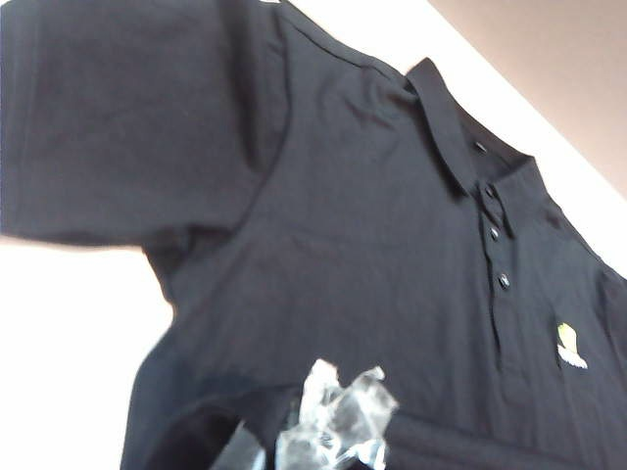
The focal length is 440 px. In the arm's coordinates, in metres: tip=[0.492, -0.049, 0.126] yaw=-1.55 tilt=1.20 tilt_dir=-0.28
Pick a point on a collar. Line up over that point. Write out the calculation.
Collar: pixel (441, 128)
Spot straight below the gripper: (136, 456)
Error right in the image: about 0.180 m
Error up in the image: about 0.264 m
Image right, in the arm's axes = (cos(yaw), sin(yaw)) = (cos(-1.55), sin(-1.55)) = (0.021, -1.000)
Image up, in the arm's axes = (-sin(yaw), cos(yaw)) = (1.000, 0.021)
Move = error right * image right + error up * image up = 0.180 * (0.021, -1.000) + 0.264 * (1.000, 0.021) = (0.268, -0.174) m
Target = tip + move = (0.492, -0.049) + (0.268, -0.174) = (0.760, -0.223) m
Distance to move = sqrt(0.268^2 + (-0.174)^2) = 0.320 m
Lined up before moving (within 0.02 m)? 0.320 >= 0.02, so no
